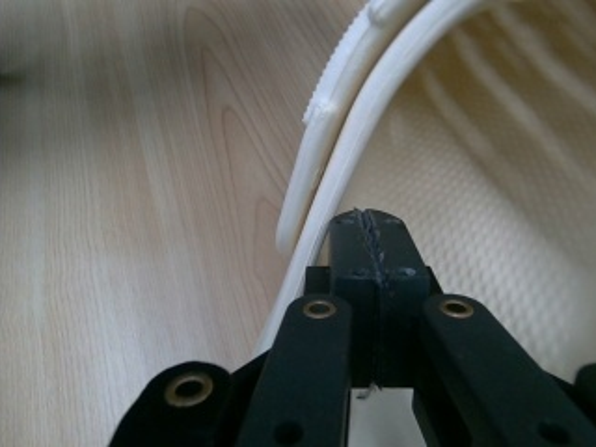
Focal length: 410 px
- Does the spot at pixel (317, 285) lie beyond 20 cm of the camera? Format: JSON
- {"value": false}
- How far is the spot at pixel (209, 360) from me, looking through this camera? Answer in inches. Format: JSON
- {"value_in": 6.0}
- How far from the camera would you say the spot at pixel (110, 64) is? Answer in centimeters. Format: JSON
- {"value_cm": 24.3}
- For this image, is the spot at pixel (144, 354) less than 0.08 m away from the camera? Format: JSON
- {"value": false}
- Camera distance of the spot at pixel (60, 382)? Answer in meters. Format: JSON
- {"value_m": 0.164}
